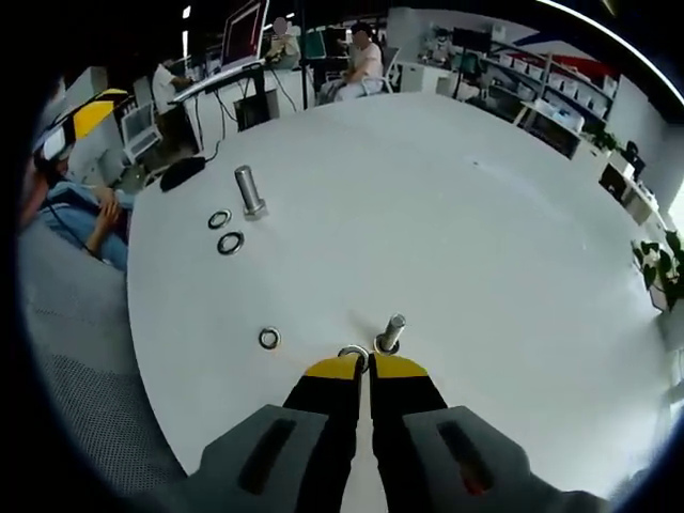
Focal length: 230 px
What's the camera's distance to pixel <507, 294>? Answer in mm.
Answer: about 191 millimetres
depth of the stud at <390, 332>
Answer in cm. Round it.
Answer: about 13 centimetres
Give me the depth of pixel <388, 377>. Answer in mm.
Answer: about 79 millimetres
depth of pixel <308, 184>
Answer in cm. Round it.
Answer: about 29 centimetres
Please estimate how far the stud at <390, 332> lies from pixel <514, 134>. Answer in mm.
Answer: about 786 millimetres
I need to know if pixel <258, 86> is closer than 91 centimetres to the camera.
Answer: yes
